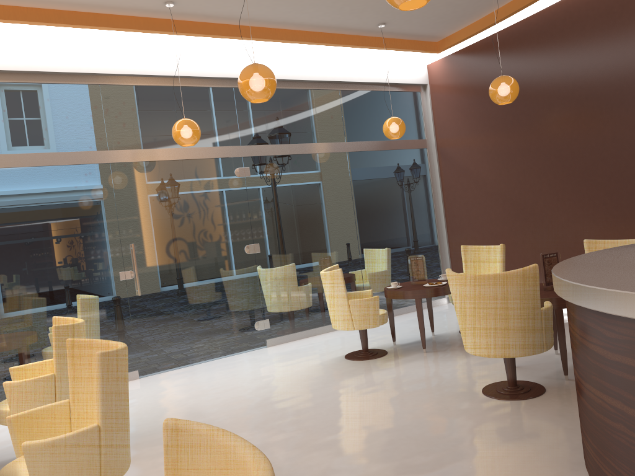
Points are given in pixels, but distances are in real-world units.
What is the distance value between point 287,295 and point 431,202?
116 inches

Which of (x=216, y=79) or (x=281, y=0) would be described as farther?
(x=216, y=79)

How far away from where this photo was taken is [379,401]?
14.7 ft

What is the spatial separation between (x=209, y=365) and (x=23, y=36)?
4.15 metres

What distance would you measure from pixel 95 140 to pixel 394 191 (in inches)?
168

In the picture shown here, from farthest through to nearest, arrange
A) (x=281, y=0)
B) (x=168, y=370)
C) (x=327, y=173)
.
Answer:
(x=327, y=173) → (x=168, y=370) → (x=281, y=0)

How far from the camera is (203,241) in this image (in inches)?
268

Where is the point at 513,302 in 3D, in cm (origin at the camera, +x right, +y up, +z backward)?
(142, -47, -397)

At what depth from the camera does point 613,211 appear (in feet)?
20.6

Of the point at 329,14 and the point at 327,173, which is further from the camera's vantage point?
the point at 327,173

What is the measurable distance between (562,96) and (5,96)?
6.34 metres

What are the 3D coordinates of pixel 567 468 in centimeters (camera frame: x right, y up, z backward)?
(136, -126, -301)

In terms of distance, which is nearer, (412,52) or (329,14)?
(329,14)

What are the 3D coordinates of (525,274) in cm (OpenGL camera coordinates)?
(149, -26, -394)

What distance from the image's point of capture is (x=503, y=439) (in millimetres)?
3480

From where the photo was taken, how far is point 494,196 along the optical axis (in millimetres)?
7855

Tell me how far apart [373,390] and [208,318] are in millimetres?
2725

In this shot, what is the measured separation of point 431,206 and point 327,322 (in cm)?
261

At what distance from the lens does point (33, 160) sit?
588cm

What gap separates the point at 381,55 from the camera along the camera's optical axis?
26.7 ft

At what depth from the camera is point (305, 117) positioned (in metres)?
7.63

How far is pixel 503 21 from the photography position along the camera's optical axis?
24.0 ft

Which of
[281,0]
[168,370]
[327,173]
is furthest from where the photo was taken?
[327,173]
